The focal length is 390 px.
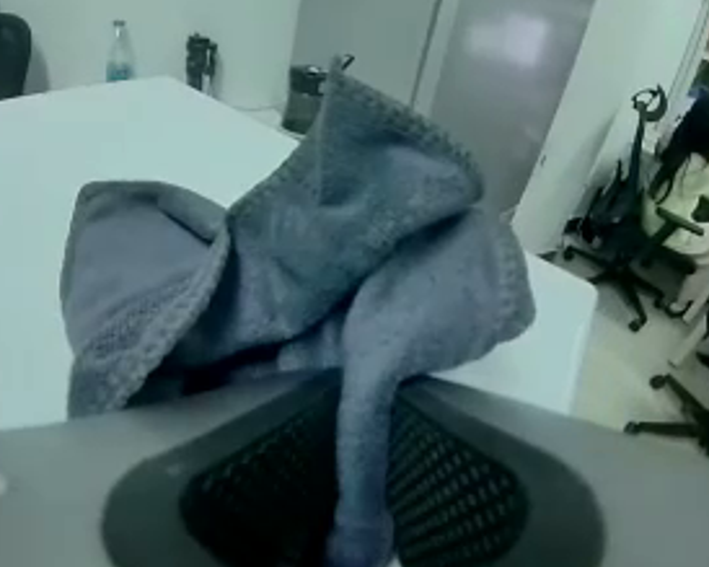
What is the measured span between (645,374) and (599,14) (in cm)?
157.4

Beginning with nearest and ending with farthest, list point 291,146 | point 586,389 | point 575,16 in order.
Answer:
point 291,146 < point 575,16 < point 586,389

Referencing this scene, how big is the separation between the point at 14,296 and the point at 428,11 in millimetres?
677

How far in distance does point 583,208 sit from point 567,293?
8.179ft

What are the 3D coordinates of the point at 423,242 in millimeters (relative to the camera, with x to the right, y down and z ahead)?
(19, -11, 107)

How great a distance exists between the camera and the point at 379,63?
0.684 meters

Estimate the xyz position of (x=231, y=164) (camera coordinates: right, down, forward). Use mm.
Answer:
(-84, -78, 249)

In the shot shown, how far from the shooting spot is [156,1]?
779 mm

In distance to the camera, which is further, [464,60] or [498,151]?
[498,151]

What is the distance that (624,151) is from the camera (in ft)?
6.745

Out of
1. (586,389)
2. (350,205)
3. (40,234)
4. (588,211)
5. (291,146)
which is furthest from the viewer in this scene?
(588,211)

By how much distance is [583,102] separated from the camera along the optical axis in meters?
1.366

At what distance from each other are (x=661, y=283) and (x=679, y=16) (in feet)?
5.325

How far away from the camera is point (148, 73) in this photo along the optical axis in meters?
0.908

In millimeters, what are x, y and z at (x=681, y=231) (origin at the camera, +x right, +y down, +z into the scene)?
(1532, -159, 1500)

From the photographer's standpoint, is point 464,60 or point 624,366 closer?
point 464,60

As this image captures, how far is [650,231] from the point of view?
1589mm

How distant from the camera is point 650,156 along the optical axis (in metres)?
1.542

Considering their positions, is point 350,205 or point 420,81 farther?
point 420,81

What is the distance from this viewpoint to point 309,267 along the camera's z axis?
114 mm

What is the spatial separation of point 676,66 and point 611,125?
110.1cm

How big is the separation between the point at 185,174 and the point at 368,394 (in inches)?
7.42

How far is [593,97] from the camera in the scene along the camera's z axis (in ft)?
4.517
